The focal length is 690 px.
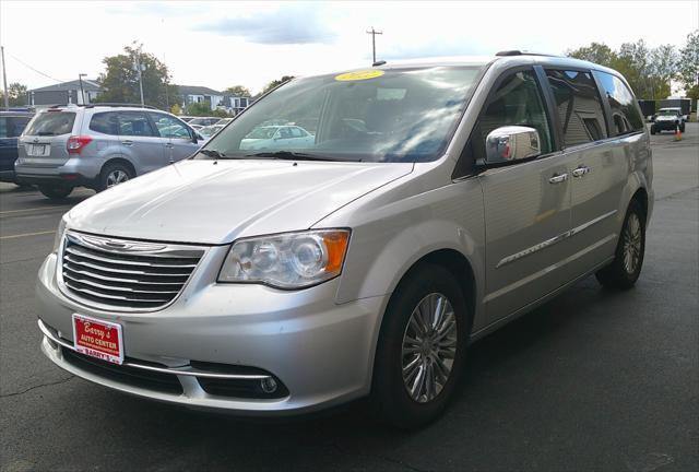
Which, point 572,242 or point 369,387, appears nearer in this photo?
point 369,387

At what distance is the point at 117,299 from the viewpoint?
2.82m

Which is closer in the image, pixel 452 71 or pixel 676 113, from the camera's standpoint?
pixel 452 71

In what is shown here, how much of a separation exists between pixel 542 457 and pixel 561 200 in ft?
5.88

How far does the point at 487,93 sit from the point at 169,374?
2.20 metres

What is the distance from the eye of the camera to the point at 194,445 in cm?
308

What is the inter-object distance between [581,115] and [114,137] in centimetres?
1001

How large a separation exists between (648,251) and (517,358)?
3.73 metres

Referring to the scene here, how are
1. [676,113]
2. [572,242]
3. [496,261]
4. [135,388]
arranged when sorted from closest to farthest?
[135,388]
[496,261]
[572,242]
[676,113]

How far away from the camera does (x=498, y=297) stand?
3693 millimetres

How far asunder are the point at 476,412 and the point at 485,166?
1227 mm

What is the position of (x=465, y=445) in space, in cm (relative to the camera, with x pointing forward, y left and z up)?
(305, -52, -93)

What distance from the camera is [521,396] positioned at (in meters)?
3.60

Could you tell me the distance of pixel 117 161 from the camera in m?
12.8

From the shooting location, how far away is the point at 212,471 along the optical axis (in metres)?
2.85

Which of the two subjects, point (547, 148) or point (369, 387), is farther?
point (547, 148)

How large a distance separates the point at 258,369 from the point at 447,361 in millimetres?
1068

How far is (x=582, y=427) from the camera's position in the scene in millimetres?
3221

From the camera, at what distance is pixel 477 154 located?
3.53 meters

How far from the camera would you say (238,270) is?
8.86 ft

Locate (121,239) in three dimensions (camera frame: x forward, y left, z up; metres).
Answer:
(2.90, 0.96, -0.02)

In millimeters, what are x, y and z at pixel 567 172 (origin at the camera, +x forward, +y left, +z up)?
(4293, -1356, 398)

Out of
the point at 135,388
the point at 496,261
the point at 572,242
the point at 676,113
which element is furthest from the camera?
the point at 676,113
